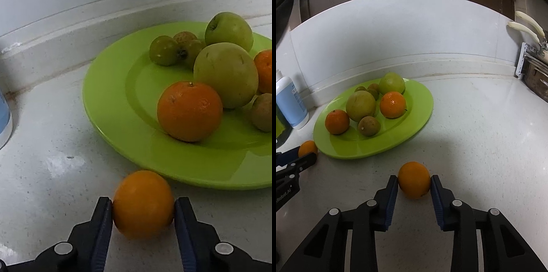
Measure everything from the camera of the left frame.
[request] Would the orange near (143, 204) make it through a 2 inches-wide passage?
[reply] Yes
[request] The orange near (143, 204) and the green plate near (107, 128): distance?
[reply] About 2.5 inches
